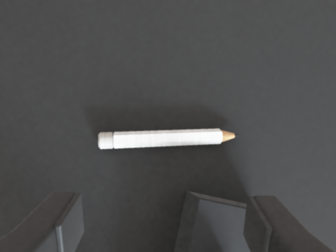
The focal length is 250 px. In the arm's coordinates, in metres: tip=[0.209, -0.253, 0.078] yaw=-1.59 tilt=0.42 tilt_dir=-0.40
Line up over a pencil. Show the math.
Pencil: at (163, 138)
Going straight down, the gripper lands at: (148, 192)
Error right in the image: about 0.007 m
Error up in the image: about 0.032 m
Image right, in the arm's axes = (cos(yaw), sin(yaw)) = (cos(-1.59), sin(-1.59)) = (-0.019, -1.000)
Image up, in the arm's axes = (-sin(yaw), cos(yaw)) = (1.000, -0.019)
Move = error right * image right + error up * image up = 0.007 * (-0.019, -1.000) + 0.032 * (1.000, -0.019) = (0.032, -0.008) m
Goal = tip + move = (0.209, -0.253) + (0.032, -0.008) = (0.241, -0.261) m
Length of the move = sqrt(0.032^2 + (-0.008)^2) = 0.033 m
Lined up already (within 0.02 m)? 0.033 >= 0.02, so no
